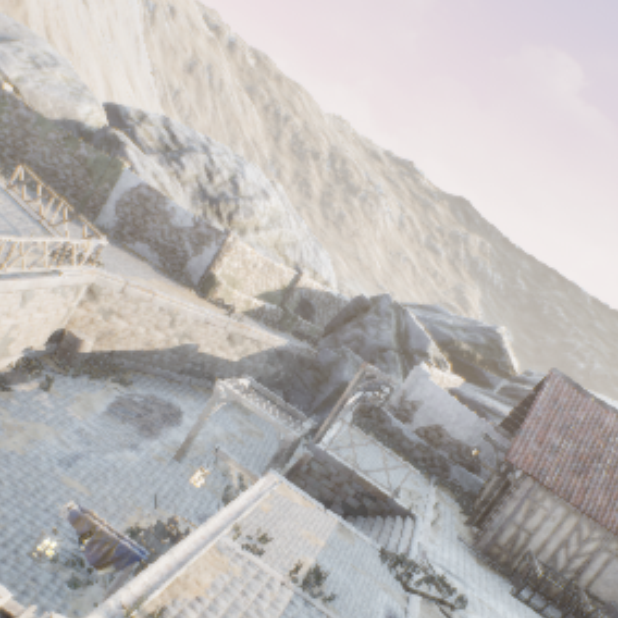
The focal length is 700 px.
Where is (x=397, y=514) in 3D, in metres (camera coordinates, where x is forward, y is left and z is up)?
(20.88, -2.76, -6.50)

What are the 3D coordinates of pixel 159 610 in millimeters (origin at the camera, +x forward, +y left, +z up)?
(9009, 2014, -4124)

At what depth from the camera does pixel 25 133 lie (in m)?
33.8

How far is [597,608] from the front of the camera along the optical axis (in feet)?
61.5

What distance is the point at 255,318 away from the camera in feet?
119

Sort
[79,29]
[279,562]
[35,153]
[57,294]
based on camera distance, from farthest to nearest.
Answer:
[79,29]
[35,153]
[57,294]
[279,562]

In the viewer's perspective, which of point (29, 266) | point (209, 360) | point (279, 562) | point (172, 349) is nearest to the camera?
point (279, 562)

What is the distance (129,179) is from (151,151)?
25.1ft

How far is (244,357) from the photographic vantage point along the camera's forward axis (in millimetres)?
33297

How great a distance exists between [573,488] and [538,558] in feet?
7.90

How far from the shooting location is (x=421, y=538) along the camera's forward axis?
18673mm

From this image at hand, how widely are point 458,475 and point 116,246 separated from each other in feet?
58.9

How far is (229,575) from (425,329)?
3200cm

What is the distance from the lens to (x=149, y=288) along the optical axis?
27.5m

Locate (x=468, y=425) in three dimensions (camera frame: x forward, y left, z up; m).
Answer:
(27.20, -6.41, -4.80)

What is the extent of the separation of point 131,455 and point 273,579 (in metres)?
10.5

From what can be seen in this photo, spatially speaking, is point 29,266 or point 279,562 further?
point 29,266

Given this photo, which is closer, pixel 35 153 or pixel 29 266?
pixel 29 266

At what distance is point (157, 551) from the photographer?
15411 mm

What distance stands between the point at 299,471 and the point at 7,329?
31.7ft

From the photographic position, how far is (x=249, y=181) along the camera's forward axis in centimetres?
4528

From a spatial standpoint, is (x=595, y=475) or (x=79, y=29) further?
(x=79, y=29)

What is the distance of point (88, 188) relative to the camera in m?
33.8
